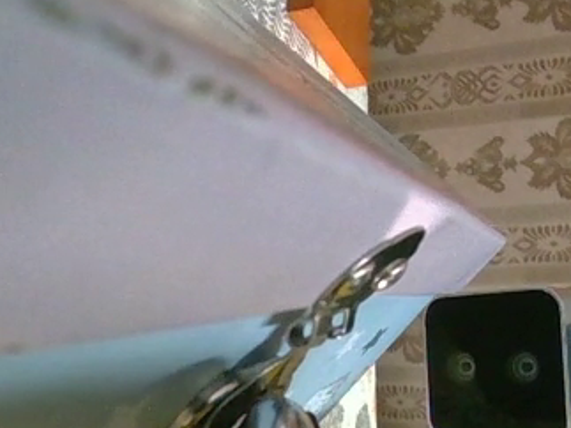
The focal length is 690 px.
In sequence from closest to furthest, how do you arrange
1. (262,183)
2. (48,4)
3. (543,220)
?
(48,4) < (262,183) < (543,220)

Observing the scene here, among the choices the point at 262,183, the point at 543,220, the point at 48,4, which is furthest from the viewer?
the point at 543,220

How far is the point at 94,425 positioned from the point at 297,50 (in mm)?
402

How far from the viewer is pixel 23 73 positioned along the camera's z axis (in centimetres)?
3.8

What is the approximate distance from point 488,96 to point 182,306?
595 millimetres

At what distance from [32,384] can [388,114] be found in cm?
61.7

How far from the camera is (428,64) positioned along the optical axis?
63.9 cm

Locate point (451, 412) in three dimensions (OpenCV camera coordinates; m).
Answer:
(0.047, 0.056, 0.190)

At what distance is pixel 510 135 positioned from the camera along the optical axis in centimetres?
60.5

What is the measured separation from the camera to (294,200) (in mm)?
63

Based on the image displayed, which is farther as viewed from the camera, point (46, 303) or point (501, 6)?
point (501, 6)

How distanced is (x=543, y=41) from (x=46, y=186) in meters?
0.621

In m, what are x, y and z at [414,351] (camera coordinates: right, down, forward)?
(0.117, 0.124, 0.616)

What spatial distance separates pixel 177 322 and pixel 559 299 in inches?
5.51

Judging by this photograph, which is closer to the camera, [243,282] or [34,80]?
[34,80]

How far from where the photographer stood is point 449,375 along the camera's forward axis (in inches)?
7.58

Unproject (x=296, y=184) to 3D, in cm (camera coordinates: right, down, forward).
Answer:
(0.1, -0.2, 6.2)

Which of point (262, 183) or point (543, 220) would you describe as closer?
point (262, 183)

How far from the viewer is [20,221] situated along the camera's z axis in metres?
0.043

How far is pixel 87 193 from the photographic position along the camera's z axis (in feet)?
0.149

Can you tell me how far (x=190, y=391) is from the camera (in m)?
0.074

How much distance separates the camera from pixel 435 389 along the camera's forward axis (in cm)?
19.4

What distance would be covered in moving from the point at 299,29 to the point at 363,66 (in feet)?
0.278
